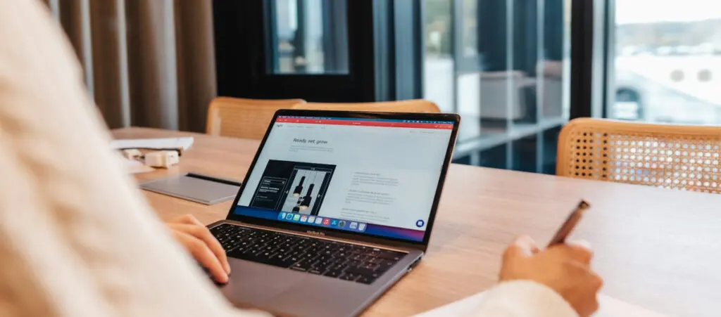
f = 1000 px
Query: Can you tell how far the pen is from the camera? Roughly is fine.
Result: 4 ft.
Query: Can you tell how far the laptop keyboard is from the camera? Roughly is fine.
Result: 4 ft.
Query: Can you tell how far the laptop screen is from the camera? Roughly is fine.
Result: 5 ft.
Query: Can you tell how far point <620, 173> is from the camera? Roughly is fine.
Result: 6 ft.
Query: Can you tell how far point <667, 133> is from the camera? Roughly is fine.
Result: 6 ft.
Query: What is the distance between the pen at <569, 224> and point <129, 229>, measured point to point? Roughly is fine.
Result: 2 ft.
